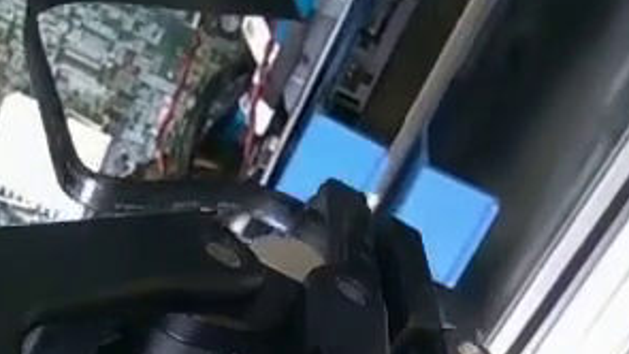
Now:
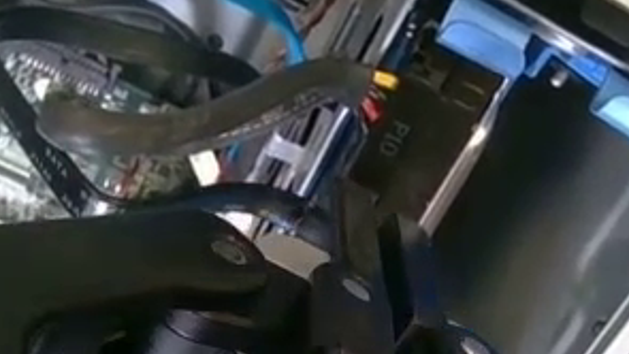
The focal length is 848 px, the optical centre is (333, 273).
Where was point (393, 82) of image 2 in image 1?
out of view
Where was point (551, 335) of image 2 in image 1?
[578, 159]
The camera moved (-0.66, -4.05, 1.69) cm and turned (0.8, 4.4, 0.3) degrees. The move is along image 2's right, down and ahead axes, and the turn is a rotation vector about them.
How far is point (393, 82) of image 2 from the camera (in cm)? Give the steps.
Same point in image 1: out of view, so can't triangulate
Depth by eye: about 16.0 cm
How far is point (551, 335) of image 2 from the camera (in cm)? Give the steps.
Same point in image 1: (578, 159)
Lens distortion: small
Corrected for the turn = (578, 159) rotated by (-0.8, -4.4, -0.3) degrees = (508, 172)
Disparity in y = 172 - 335 = -163 px
Pixels from centre = 172 - 273 = -101 px
Depth = (focal length * move down - pixels from centre * move ahead) / disparity = (848 * (-4.05) - (-101) * 1.69) / (-163) = (-3434.4 - (-170.69)) / (-163) = -3263.71 / (-163) = 20.0 cm
